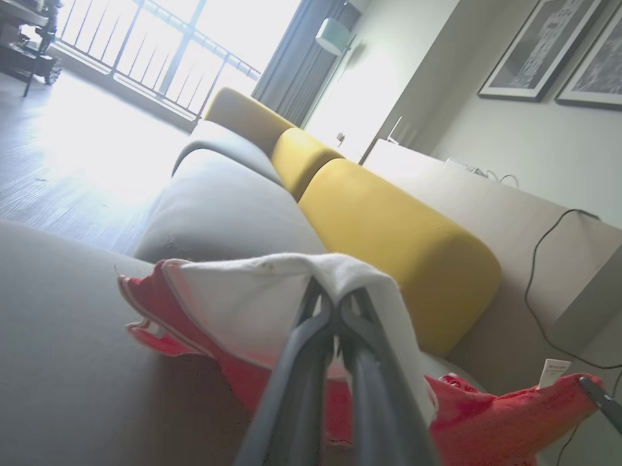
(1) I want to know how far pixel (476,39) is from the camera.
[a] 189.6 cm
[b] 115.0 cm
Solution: [a]
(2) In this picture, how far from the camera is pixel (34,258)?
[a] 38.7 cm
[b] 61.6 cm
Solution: [a]
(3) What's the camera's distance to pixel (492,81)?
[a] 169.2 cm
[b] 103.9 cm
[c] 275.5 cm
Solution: [a]
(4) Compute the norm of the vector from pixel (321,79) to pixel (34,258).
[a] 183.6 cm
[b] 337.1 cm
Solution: [b]
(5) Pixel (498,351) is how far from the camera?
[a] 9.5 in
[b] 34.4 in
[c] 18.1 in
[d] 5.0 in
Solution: [b]
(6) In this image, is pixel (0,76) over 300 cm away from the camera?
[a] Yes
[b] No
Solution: [b]
